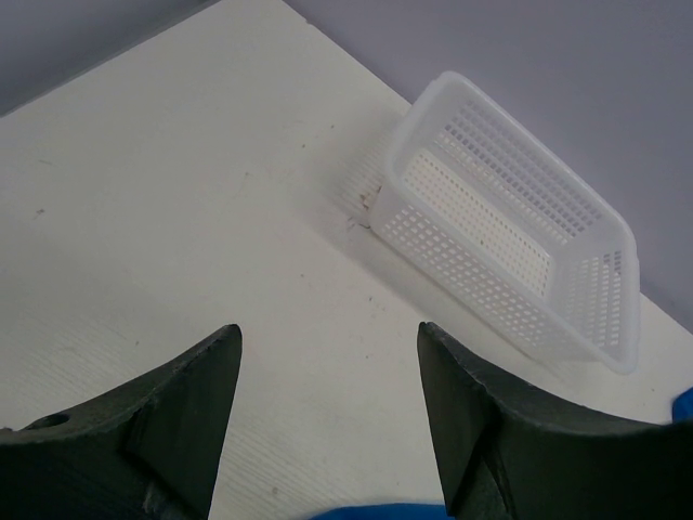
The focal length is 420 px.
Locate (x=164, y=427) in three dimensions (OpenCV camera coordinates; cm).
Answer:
(-3.9, 3.4, 8.7)

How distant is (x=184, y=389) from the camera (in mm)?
97

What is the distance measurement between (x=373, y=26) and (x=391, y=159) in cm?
30.3

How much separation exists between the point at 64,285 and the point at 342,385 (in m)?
0.239

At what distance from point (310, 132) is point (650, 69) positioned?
0.416 m

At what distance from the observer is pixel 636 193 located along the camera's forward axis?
2.023 feet

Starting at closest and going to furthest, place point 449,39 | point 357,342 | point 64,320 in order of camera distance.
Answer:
point 64,320 < point 357,342 < point 449,39

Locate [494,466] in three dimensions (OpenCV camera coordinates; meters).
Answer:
(0.026, 0.038, 0.078)

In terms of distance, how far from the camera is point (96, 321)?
1.032ft

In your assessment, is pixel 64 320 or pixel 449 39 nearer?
pixel 64 320

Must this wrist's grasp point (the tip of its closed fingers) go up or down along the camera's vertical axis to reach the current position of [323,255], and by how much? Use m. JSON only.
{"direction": "up", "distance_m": 0.033}

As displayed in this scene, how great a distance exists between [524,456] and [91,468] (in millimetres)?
65

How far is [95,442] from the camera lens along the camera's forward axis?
0.208ft

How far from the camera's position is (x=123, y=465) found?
0.071 metres

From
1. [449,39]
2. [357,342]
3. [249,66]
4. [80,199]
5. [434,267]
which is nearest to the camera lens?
[80,199]

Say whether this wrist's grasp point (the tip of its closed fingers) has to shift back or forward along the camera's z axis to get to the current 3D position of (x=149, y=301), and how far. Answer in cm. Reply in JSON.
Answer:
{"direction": "forward", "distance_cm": 19.1}

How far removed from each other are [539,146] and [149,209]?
1.545ft

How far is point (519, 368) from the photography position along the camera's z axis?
0.503 meters

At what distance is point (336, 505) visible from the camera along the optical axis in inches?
13.25

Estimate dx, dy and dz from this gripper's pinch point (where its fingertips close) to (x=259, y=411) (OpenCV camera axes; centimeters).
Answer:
(-6.8, 9.5, 19.3)

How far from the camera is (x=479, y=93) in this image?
21.06 inches

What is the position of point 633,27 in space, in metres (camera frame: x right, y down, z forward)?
(0.322, -0.271, 0.479)

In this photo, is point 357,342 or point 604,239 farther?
point 604,239

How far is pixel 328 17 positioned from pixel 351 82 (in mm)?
105

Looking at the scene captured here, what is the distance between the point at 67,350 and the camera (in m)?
0.298

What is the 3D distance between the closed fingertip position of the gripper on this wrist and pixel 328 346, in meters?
0.255

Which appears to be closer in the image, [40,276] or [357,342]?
[40,276]
